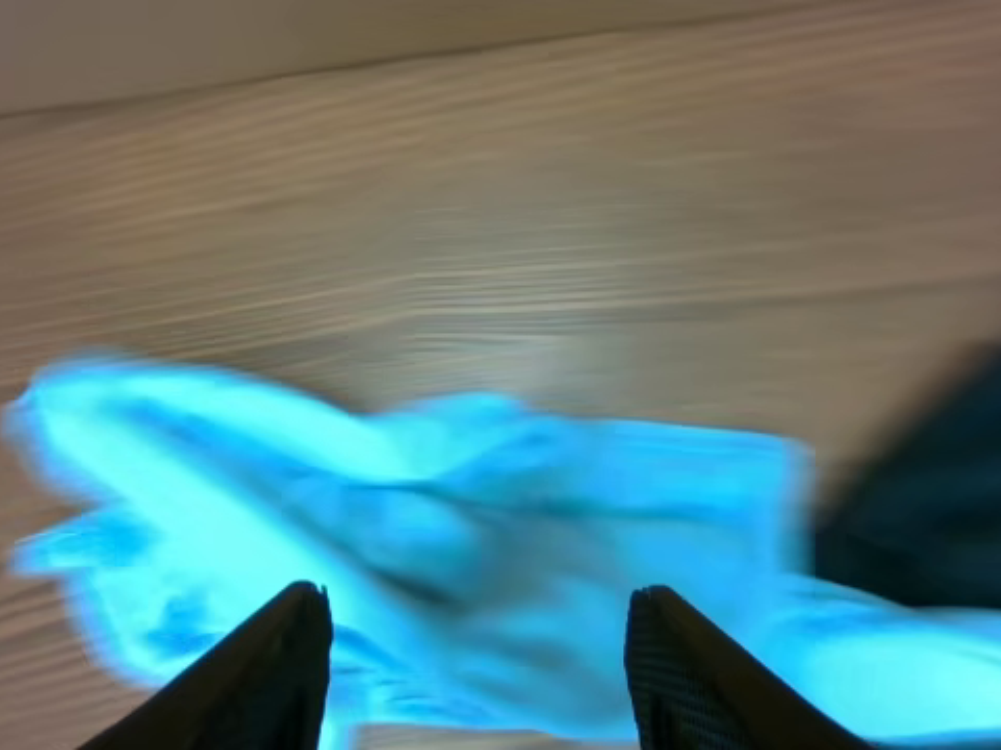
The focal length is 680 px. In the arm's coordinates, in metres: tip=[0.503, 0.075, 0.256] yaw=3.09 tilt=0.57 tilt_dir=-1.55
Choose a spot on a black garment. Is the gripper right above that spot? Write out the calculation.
Black garment: at (993, 519)
Where the gripper would land: (500, 507)
Offset right in the picture ~ 0.248 m
Offset up in the picture ~ -0.004 m
Picture right, in the arm's axes = (cos(yaw), sin(yaw)) = (cos(3.09), sin(3.09)) = (-0.999, 0.052)
Picture up, in the arm's axes = (-sin(yaw), cos(yaw)) = (-0.052, -0.999)
Move = offset right * picture right + offset up * picture up = 0.248 * (-0.999, 0.052) + (-0.004) * (-0.052, -0.999) = (-0.248, 0.017) m
New position = tip + move = (0.503, 0.075) + (-0.248, 0.017) = (0.255, 0.092) m
Distance to move = sqrt((-0.248)**2 + 0.017**2) = 0.249 m
Lined up (within 0.02 m)? 0.249 >= 0.02, so no
